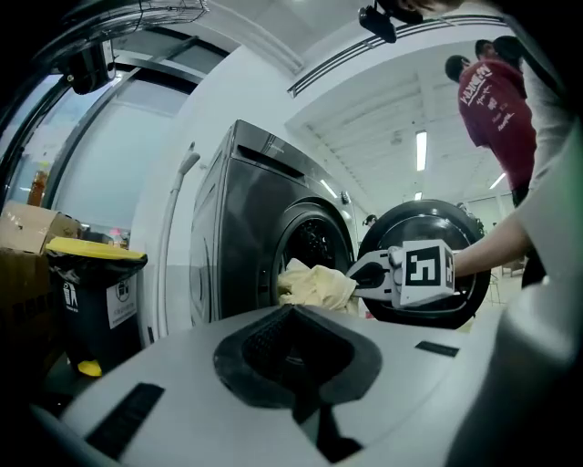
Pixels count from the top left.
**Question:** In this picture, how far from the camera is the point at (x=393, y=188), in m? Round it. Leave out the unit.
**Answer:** 3.79

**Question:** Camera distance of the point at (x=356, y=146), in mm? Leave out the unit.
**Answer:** 2365

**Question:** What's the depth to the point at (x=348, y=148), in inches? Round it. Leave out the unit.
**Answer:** 96

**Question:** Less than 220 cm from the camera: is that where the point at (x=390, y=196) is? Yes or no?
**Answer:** No

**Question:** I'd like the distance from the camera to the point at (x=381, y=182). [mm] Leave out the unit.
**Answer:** 3567

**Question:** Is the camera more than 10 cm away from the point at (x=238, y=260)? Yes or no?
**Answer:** Yes

